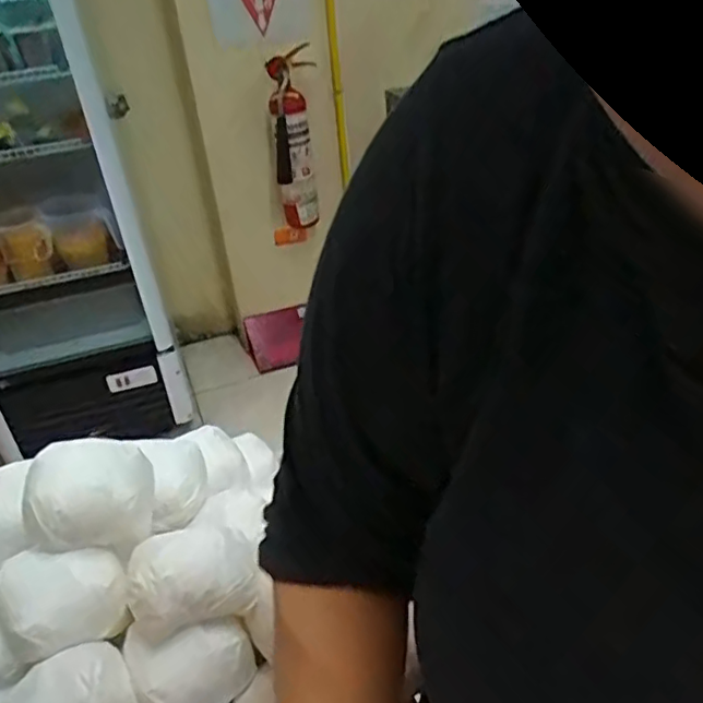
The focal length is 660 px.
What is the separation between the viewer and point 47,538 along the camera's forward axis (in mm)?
450

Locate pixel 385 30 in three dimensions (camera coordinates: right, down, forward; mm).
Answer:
(85, -799, 1631)

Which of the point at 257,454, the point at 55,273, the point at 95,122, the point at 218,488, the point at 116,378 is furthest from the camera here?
the point at 116,378

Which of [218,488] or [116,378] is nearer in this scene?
[218,488]

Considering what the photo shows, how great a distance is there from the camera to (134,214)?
1.784 m

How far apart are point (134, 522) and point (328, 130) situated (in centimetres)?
156.3

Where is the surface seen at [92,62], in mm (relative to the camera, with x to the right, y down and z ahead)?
(-572, -637, 1447)

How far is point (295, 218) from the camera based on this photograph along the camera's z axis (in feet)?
6.369

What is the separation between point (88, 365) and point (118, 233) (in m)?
0.381

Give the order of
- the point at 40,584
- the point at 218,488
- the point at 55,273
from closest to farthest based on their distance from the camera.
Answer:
1. the point at 40,584
2. the point at 218,488
3. the point at 55,273

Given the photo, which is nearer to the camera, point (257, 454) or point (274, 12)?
point (257, 454)

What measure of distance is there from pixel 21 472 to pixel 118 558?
124 mm

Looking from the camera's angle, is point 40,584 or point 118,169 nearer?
point 40,584

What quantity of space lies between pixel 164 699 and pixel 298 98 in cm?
154.3

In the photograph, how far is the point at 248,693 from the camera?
0.448 m

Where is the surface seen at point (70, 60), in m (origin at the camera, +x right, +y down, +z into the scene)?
(-0.566, -0.586, 1.322)

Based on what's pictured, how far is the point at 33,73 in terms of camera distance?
1.160 meters

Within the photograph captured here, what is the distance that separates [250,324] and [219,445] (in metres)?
1.682

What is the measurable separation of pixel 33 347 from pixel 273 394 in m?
0.727

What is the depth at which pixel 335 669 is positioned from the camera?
1.099 feet

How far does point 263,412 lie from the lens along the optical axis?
2.085 metres

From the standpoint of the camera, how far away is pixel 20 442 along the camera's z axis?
1.807 meters

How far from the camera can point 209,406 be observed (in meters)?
2.131
